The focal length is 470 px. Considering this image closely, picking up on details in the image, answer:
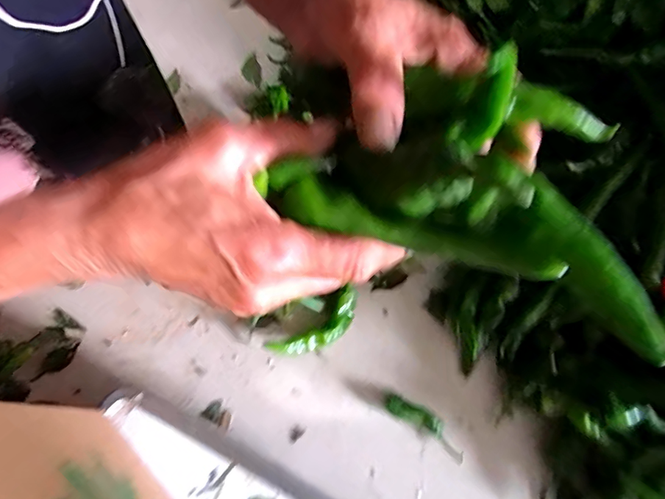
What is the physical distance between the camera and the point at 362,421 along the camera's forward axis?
51.3cm

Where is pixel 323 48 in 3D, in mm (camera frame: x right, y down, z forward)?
(-5, -107, 249)

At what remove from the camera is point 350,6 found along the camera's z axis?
0.220 m

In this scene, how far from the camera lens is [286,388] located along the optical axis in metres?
0.528

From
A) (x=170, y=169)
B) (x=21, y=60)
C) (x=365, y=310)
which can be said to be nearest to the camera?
(x=170, y=169)

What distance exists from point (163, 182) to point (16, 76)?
124mm

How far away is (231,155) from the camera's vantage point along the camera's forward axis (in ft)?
0.642

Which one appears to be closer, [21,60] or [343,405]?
[21,60]

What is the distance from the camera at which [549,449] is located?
50.6 centimetres

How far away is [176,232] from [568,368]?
44.9 centimetres

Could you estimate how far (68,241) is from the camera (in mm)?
189

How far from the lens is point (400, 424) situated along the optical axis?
0.508m

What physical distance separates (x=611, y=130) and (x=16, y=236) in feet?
0.861

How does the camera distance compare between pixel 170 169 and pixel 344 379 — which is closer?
pixel 170 169

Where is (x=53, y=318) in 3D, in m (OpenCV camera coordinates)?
(-0.339, 0.084, 0.550)

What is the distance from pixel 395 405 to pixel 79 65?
1.420ft

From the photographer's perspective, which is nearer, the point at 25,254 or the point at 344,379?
the point at 25,254

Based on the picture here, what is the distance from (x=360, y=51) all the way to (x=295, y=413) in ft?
1.356

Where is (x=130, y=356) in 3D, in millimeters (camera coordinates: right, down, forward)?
(-238, 126, 536)

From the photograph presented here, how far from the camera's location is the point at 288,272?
0.647ft

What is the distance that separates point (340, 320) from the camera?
0.530 meters

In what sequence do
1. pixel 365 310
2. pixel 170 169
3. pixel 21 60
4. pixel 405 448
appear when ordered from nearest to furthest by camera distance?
pixel 170 169 → pixel 21 60 → pixel 405 448 → pixel 365 310

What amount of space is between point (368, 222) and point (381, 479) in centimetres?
38.9
